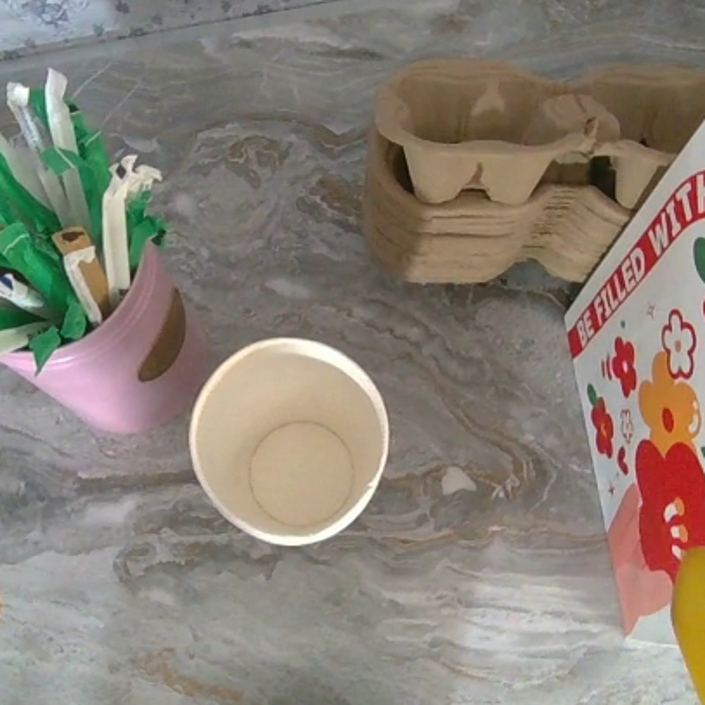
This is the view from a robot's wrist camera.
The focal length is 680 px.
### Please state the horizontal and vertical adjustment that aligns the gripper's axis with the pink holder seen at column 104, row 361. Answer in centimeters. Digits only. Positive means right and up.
-11.4, -9.0

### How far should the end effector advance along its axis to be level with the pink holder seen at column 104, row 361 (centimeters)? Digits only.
23.8

